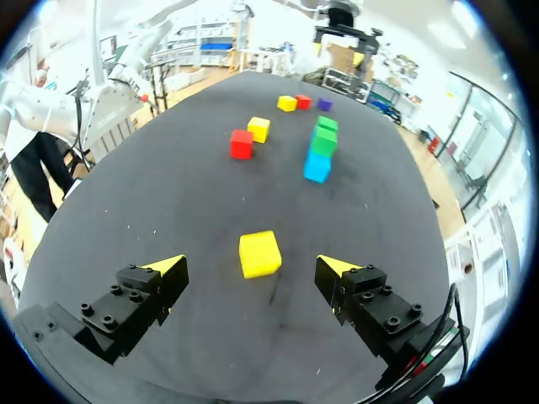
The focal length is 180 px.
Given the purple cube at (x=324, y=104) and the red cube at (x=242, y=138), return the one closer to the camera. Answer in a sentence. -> The nearer to the camera, of the purple cube at (x=324, y=104) and the red cube at (x=242, y=138), is the red cube.
